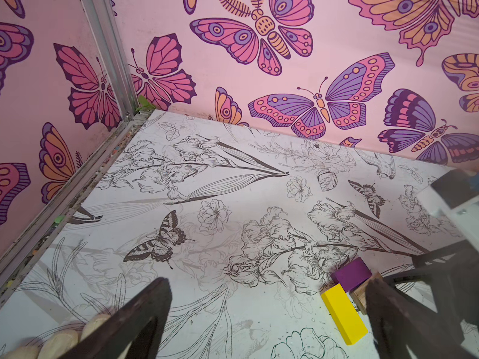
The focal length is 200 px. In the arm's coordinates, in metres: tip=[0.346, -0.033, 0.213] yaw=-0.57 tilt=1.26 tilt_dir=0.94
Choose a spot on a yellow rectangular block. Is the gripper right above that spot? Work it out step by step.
Yellow rectangular block: pixel (353, 329)
Going straight down, the gripper lands at: (236, 350)
Gap right in the image ≈ 0.146 m
Gap up in the image ≈ 0.020 m
Image right, in the arm's axes = (cos(yaw), sin(yaw)) = (cos(-0.57), sin(-0.57)) = (0.842, -0.540)
Image up, in the arm's axes = (-sin(yaw), cos(yaw)) = (0.540, 0.842)
Move = gap right × image right + gap up × image up = 0.146 × (0.842, -0.540) + 0.020 × (0.540, 0.842) = (0.134, -0.062) m
New position = tip + move = (0.346, -0.033) + (0.134, -0.062) = (0.480, -0.095) m
Length of the move = √(0.134² + (-0.062)²) = 0.148 m
Lined up (within 0.02 m)? 0.148 ≥ 0.02, so no
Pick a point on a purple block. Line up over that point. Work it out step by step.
Purple block: pixel (353, 274)
Going straight down, the gripper lands at: (236, 350)
Gap right in the image ≈ 0.167 m
Gap up in the image ≈ 0.086 m
Image right, in the arm's axes = (cos(yaw), sin(yaw)) = (cos(-0.57), sin(-0.57)) = (0.842, -0.540)
Image up, in the arm's axes = (-sin(yaw), cos(yaw)) = (0.540, 0.842)
Move = gap right × image right + gap up × image up = 0.167 × (0.842, -0.540) + 0.086 × (0.540, 0.842) = (0.187, -0.018) m
New position = tip + move = (0.346, -0.033) + (0.187, -0.018) = (0.533, -0.051) m
Length of the move = √(0.187² + (-0.018)²) = 0.188 m
Lined up before the move (within 0.02 m)? 0.188 ≥ 0.02, so no
